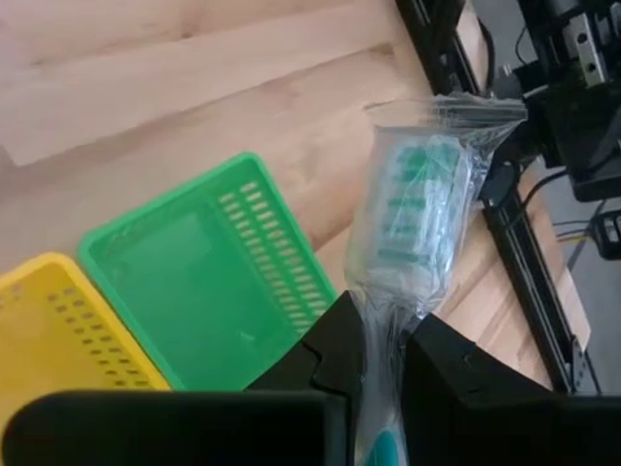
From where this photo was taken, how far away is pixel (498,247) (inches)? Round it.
21 inches.
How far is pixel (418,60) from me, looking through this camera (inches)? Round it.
19 inches.
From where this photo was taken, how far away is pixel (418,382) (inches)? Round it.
3 inches.
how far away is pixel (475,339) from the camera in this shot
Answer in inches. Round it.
19 inches.
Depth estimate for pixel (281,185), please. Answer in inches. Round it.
13 inches.
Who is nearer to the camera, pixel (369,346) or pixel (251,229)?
Pixel (369,346).
